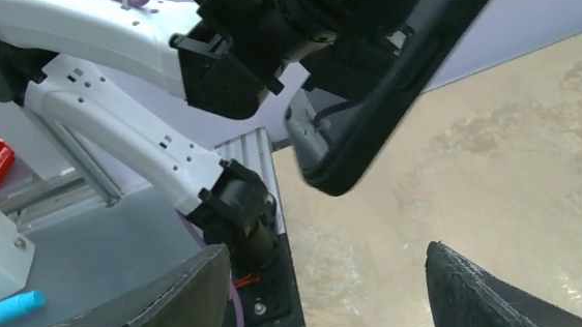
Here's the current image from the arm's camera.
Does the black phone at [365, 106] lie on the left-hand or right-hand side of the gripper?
right

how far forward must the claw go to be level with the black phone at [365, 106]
3.1 centimetres

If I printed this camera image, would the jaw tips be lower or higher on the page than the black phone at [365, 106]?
lower

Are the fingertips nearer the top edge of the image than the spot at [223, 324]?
yes

